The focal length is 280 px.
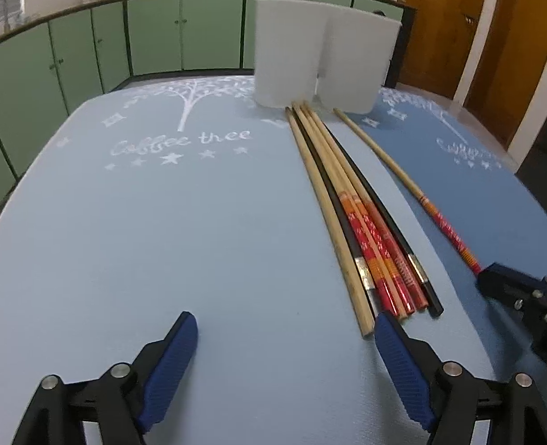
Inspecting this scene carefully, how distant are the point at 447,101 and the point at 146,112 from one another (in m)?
2.888

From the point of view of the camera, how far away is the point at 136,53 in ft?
5.453

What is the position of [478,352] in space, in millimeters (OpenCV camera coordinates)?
(115, 71, 108)

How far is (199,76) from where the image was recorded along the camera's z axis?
6.146ft

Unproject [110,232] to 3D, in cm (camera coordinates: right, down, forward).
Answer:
(-10.3, 0.5, 15.1)

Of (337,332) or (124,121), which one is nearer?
(337,332)

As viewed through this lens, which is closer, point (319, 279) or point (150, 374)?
point (150, 374)

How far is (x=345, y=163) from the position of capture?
0.203 m

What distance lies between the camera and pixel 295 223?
0.165 meters

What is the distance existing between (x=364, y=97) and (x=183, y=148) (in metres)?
0.202

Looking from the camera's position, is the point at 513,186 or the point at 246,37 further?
the point at 246,37

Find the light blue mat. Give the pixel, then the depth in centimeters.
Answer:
(152,249), 14.5 centimeters

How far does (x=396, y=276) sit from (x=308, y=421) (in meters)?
0.090

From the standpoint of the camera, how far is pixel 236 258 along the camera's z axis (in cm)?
14.4

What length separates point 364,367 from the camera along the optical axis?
10.7 cm

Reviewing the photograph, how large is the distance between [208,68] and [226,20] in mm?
409

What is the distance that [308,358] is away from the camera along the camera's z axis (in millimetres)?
110

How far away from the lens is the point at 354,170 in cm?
20.2
